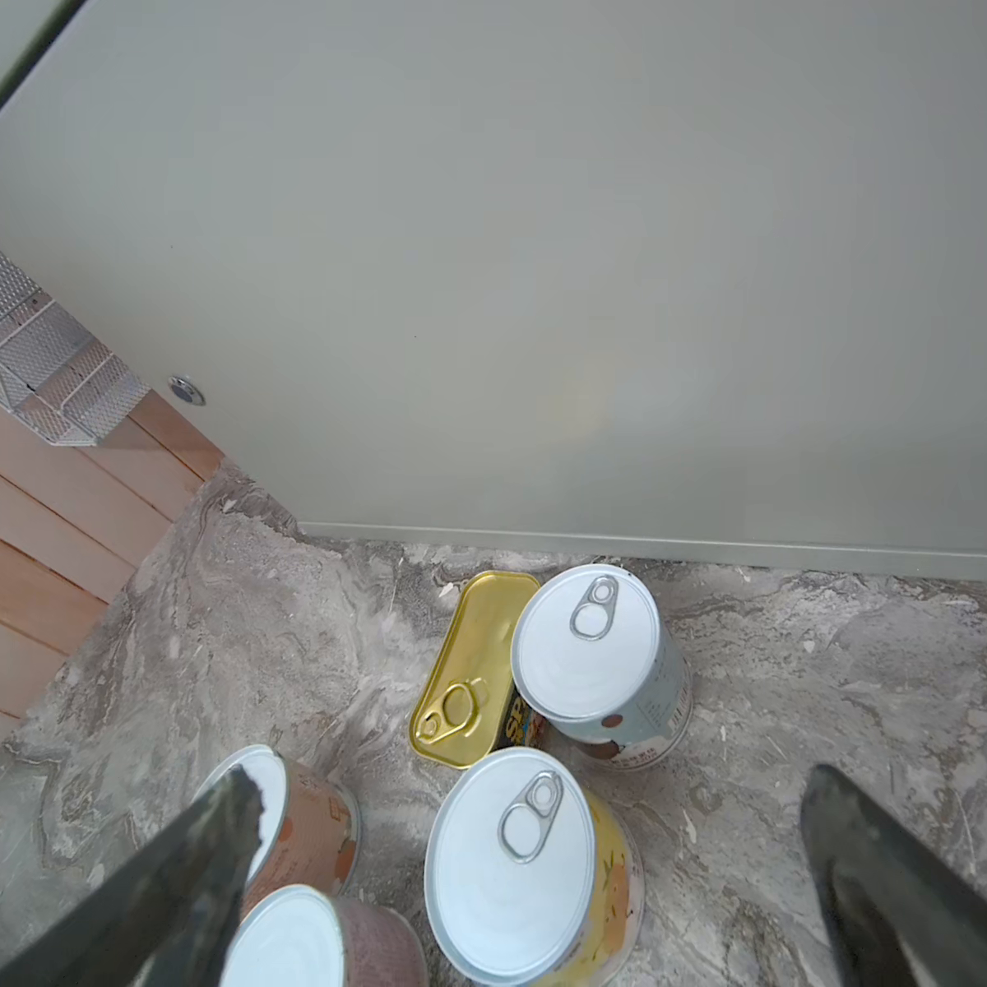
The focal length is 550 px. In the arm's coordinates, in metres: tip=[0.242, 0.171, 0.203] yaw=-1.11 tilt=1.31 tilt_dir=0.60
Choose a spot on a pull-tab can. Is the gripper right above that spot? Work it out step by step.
Pull-tab can: at (532, 858)
Spot straight below the gripper: (742, 961)
Offset right in the picture ~ -0.060 m
Offset up in the picture ~ 0.027 m
Picture right, in the arm's axes = (cos(yaw), sin(yaw)) = (cos(-1.11), sin(-1.11)) = (0.445, -0.896)
Picture up, in the arm's axes = (-sin(yaw), cos(yaw)) = (0.896, 0.445)
Move = offset right * picture right + offset up * picture up = -0.060 * (0.445, -0.896) + 0.027 * (0.896, 0.445) = (-0.003, 0.066) m
New position = tip + move = (0.242, 0.171) + (-0.003, 0.066) = (0.239, 0.237) m
Length of the move = sqrt((-0.003)**2 + 0.066**2) = 0.066 m
Lined up (within 0.02 m)? 0.066 >= 0.02, so no
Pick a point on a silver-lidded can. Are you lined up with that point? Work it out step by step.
Silver-lidded can: at (603, 676)
Spot straight below the gripper: (742, 961)
Offset right in the picture ~ -0.024 m
Offset up in the picture ~ 0.088 m
Picture right, in the arm's axes = (cos(yaw), sin(yaw)) = (cos(-1.11), sin(-1.11)) = (0.445, -0.896)
Picture up, in the arm's axes = (-sin(yaw), cos(yaw)) = (0.896, 0.445)
Move = offset right * picture right + offset up * picture up = -0.024 * (0.445, -0.896) + 0.088 * (0.896, 0.445) = (0.068, 0.061) m
New position = tip + move = (0.242, 0.171) + (0.068, 0.061) = (0.310, 0.232) m
Length of the move = sqrt(0.068**2 + 0.061**2) = 0.091 m
Lined up (within 0.02 m)? 0.091 >= 0.02, so no
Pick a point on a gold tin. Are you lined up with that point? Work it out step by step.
Gold tin: at (472, 717)
Spot straight below the gripper: (742, 961)
Offset right in the picture ~ -0.097 m
Offset up in the picture ~ 0.091 m
Picture right, in the arm's axes = (cos(yaw), sin(yaw)) = (cos(-1.11), sin(-1.11)) = (0.445, -0.896)
Picture up, in the arm's axes = (-sin(yaw), cos(yaw)) = (0.896, 0.445)
Move = offset right * picture right + offset up * picture up = -0.097 * (0.445, -0.896) + 0.091 * (0.896, 0.445) = (0.038, 0.127) m
New position = tip + move = (0.242, 0.171) + (0.038, 0.127) = (0.280, 0.298) m
Length of the move = sqrt(0.038**2 + 0.127**2) = 0.133 m
Lined up (within 0.02 m)? 0.133 >= 0.02, so no
